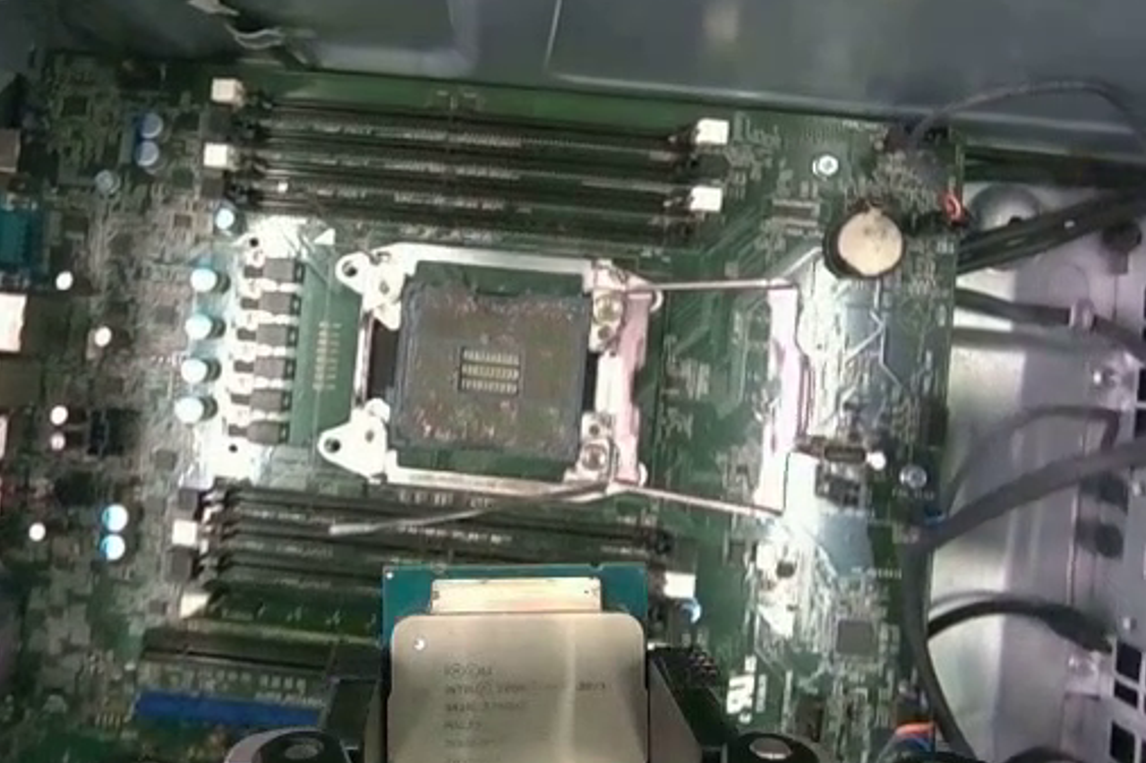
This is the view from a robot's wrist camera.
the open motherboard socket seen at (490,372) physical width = 8.6 centimeters
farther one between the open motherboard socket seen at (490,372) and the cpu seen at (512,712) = the open motherboard socket
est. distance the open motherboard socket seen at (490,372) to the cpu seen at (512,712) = 14.6 centimeters
